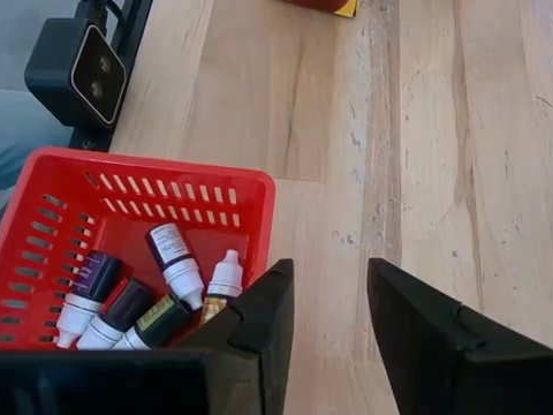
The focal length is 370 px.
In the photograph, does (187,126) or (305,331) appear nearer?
(305,331)

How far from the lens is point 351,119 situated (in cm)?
24.5

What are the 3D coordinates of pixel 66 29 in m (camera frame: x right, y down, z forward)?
(-0.111, -0.095, 0.202)

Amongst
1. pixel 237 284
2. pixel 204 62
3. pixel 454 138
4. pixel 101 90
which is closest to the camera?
pixel 237 284

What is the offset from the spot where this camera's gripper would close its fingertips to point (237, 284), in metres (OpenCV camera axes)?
(-0.035, 0.020, 0.084)

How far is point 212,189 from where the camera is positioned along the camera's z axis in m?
0.180

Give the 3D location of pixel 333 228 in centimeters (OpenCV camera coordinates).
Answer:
(3.4, 1.3, 21.9)

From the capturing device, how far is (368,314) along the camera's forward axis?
20.2 cm

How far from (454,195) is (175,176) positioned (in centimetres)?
16.5

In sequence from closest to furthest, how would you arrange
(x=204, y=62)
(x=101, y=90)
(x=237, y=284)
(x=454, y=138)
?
1. (x=237, y=284)
2. (x=101, y=90)
3. (x=454, y=138)
4. (x=204, y=62)

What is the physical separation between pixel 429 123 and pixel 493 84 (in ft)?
0.199

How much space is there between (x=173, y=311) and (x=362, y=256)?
0.107 meters

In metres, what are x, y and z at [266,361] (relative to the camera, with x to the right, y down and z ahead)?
(-0.002, 0.026, 0.062)

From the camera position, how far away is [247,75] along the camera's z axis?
10.10 inches

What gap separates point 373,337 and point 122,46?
9.87 inches

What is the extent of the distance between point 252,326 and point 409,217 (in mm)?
178

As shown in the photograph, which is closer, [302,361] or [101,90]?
[302,361]

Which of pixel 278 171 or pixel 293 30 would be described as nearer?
pixel 278 171

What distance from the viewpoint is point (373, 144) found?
0.238 meters

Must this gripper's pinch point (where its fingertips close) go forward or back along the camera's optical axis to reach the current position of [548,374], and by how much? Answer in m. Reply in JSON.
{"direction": "back", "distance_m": 0.070}

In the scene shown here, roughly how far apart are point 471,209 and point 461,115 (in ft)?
0.220

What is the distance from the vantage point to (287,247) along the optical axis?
215 mm

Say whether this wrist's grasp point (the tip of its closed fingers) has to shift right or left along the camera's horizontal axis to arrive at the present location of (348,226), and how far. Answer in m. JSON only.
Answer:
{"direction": "right", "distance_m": 0.027}

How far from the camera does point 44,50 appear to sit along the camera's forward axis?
7.78 inches

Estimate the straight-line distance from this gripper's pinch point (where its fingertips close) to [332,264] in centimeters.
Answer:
10.6

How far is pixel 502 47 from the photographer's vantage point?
265 millimetres

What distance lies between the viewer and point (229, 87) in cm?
25.3
